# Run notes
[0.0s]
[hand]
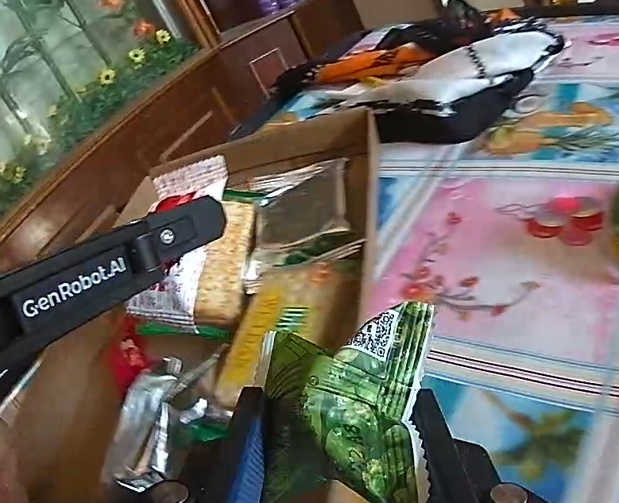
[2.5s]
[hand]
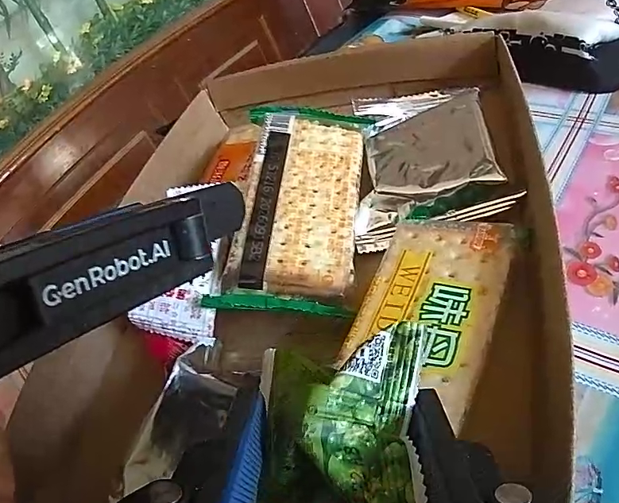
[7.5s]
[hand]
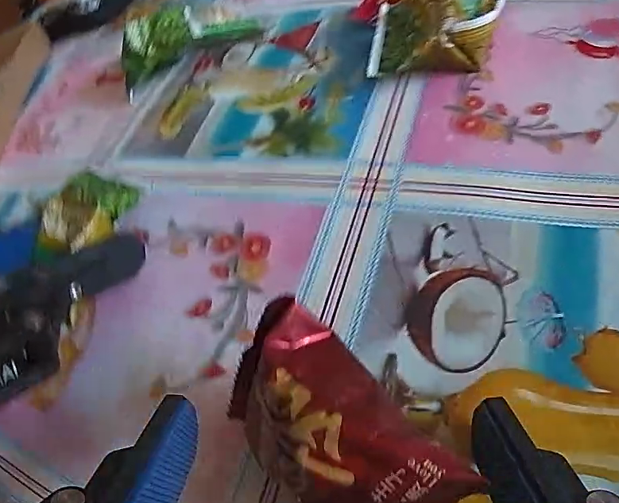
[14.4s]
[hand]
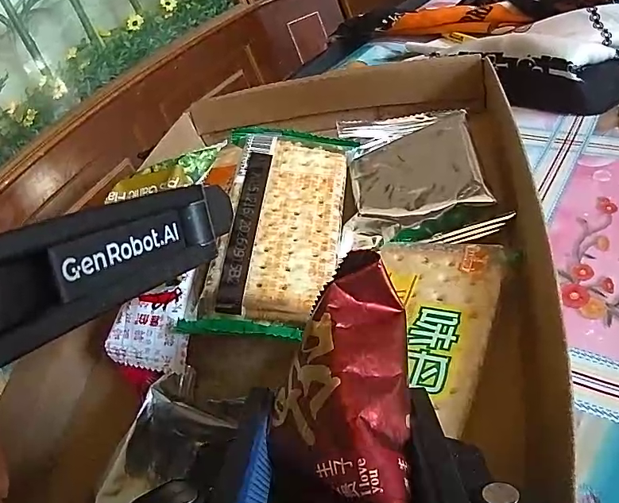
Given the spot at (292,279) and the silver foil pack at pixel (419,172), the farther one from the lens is the silver foil pack at pixel (419,172).
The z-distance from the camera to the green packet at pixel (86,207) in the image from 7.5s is 181 millimetres.
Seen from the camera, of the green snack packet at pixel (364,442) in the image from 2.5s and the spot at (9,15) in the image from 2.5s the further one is the spot at (9,15) in the image from 2.5s.
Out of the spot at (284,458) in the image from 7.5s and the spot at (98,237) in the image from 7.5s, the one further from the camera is the spot at (98,237) in the image from 7.5s.
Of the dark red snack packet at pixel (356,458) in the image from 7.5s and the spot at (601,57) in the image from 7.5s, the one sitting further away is the spot at (601,57) in the image from 7.5s.
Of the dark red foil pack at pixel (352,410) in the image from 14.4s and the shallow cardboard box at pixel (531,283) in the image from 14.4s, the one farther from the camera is the shallow cardboard box.
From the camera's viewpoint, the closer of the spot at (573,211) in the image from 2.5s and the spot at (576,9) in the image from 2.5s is the spot at (573,211) in the image from 2.5s.
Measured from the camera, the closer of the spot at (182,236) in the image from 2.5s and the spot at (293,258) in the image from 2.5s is the spot at (182,236) in the image from 2.5s.
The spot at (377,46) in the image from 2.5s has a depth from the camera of 283 millimetres.
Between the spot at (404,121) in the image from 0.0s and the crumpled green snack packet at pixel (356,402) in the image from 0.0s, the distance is 294 millimetres.
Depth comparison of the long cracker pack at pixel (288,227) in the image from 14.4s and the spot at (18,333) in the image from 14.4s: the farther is the long cracker pack at pixel (288,227) in the image from 14.4s.
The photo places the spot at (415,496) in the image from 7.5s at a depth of 92 millimetres.
